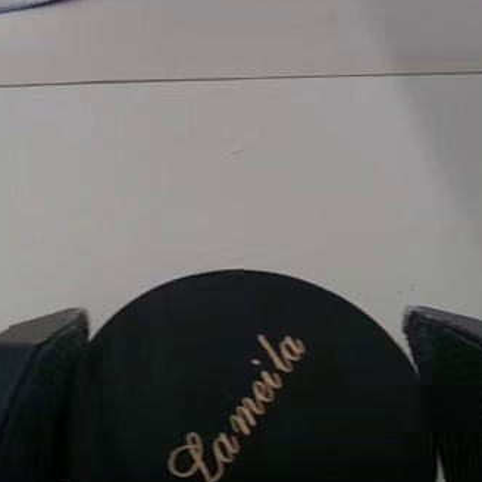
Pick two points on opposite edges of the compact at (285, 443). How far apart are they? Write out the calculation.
Real size ≈ 4.7 cm
Edges: (70, 446), (430, 441)
Apparent size = √((430 - 70)² + (446 - 441)²) = 360 px
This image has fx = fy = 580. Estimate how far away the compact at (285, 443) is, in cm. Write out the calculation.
Distance = focal length · real size / apparent size = 580 · 4.7 / 360 = 7.6 cm
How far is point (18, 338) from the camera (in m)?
0.077
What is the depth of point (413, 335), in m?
0.093
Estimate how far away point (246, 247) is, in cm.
14.3
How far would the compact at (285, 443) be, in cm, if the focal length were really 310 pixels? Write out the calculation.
Distance = focal length · real size / apparent size = 310 · 4.7 / 360 = 4.0 cm
